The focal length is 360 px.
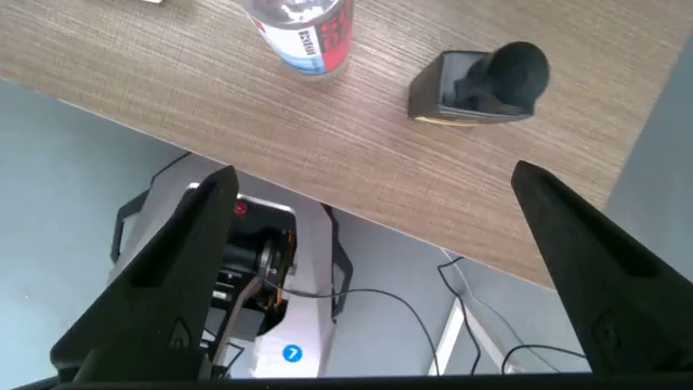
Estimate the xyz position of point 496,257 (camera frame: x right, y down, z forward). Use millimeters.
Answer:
(145, 60, 328)

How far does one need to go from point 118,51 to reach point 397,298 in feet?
3.356

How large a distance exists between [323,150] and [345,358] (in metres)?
1.038

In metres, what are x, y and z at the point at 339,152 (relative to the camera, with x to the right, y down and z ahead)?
(-0.002, -0.037, 0.312)

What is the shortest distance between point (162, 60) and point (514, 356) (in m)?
0.939

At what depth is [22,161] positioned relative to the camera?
1.063 meters

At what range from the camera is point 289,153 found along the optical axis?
1.025 ft

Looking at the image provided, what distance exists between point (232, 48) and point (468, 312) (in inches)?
41.25

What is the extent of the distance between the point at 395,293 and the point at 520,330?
0.435 m

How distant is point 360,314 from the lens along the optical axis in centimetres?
114.7

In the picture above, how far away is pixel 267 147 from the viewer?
0.312 m

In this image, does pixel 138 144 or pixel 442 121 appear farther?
pixel 138 144

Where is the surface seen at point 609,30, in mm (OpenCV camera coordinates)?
(218, -133, 282)

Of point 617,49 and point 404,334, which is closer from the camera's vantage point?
point 617,49

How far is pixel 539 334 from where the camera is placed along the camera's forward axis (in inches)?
45.14

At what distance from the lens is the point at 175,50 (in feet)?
0.979

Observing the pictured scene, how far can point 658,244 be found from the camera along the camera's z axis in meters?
1.047

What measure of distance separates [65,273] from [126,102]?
1109mm

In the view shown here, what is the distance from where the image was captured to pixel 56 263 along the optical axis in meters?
1.107

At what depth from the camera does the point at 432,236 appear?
32.6 centimetres

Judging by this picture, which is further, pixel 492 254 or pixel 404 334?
pixel 404 334
